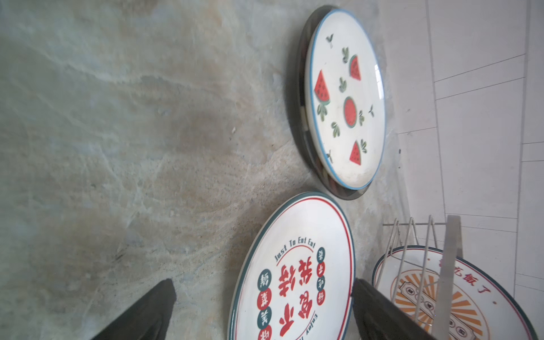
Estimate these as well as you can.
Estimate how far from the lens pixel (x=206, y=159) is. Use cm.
14.9 cm.
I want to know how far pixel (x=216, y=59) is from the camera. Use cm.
15.5 cm.
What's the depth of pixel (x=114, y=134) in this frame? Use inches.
4.4 in.
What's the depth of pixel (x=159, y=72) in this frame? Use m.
0.127 m.
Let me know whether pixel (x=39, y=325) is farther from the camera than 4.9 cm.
Yes.
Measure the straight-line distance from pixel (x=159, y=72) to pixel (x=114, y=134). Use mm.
49 mm.
